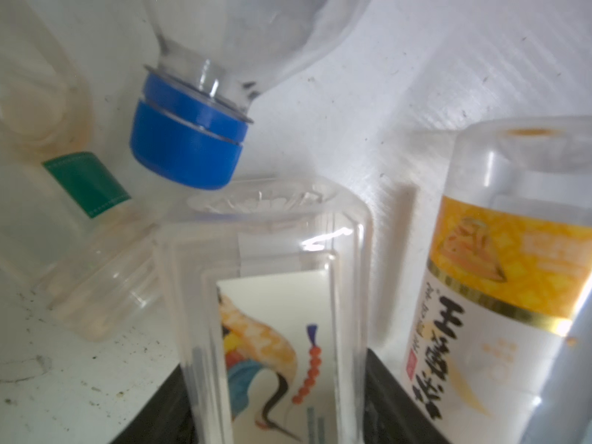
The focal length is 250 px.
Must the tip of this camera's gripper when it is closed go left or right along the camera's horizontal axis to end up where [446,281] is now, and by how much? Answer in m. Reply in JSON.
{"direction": "right", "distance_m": 0.056}

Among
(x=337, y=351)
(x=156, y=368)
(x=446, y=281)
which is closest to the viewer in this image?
(x=337, y=351)

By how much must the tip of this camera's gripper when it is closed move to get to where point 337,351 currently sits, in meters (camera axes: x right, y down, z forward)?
(0.016, -0.020, -0.034)

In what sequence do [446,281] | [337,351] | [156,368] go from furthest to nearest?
[156,368], [446,281], [337,351]

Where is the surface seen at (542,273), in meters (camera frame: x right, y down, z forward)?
(0.067, 0.013, 0.072)

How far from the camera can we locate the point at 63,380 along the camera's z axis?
12.9 cm

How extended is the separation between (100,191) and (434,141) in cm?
12.4

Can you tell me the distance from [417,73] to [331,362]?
101 mm

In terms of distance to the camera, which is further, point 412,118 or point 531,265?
point 412,118

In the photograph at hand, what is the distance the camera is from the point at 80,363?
127mm

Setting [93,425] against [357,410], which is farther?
[93,425]

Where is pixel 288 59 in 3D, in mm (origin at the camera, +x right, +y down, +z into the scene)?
(-3, -58, 93)

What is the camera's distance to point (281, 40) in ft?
0.301

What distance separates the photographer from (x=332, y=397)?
2.55 inches

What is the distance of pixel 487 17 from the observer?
0.096 meters

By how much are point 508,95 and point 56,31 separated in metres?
0.176

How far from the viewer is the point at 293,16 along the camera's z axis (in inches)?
3.55

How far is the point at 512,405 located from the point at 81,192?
14.5cm

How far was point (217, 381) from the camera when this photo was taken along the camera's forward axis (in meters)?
0.059

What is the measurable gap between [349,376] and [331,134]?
80 mm

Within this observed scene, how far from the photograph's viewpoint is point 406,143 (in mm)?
105

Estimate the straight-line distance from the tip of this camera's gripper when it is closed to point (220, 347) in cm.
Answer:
4.6

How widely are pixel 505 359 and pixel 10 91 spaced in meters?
0.196

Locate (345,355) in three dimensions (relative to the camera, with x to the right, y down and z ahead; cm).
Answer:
(1.3, 3.4, 7.0)

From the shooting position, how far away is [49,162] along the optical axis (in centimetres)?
6.5

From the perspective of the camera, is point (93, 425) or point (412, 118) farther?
point (93, 425)

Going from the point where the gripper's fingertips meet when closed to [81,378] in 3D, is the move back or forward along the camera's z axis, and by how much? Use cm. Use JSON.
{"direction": "forward", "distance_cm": 3.4}
